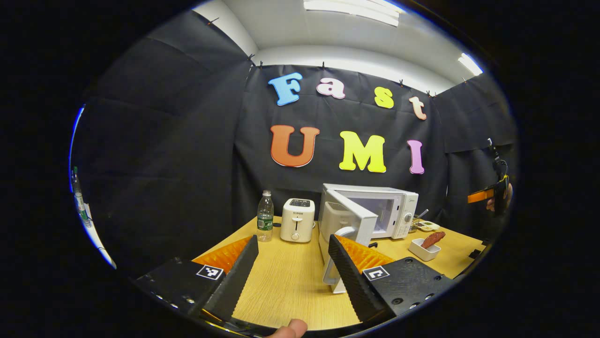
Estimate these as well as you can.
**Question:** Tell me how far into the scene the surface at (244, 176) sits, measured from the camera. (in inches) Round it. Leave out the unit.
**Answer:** 35

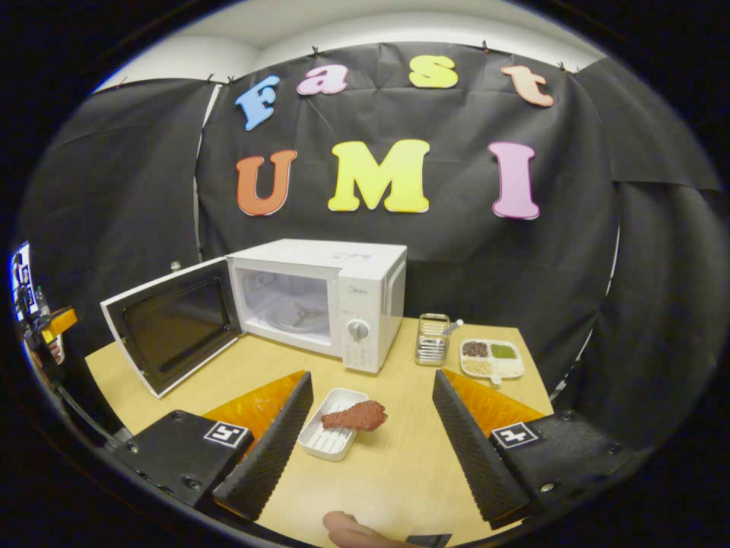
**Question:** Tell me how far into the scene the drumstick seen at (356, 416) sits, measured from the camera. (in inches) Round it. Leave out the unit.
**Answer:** 11

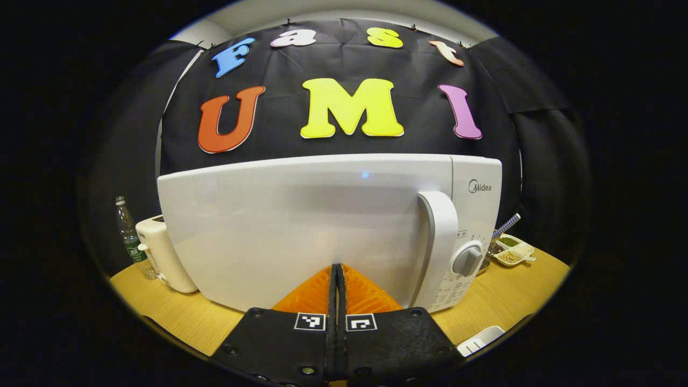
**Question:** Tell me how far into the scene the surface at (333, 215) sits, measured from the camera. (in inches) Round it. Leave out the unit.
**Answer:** 5

